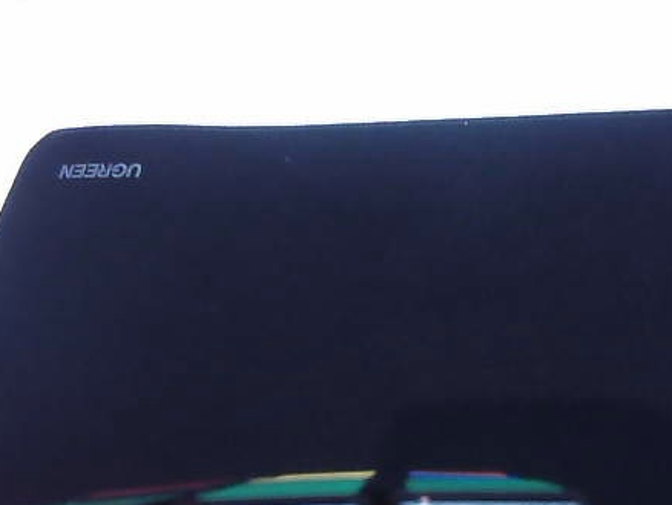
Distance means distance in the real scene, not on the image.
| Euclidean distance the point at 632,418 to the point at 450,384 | 0.049 meters |
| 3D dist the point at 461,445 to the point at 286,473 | 0.050 meters |
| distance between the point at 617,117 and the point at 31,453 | 0.215 meters |
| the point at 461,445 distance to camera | 0.186 meters |
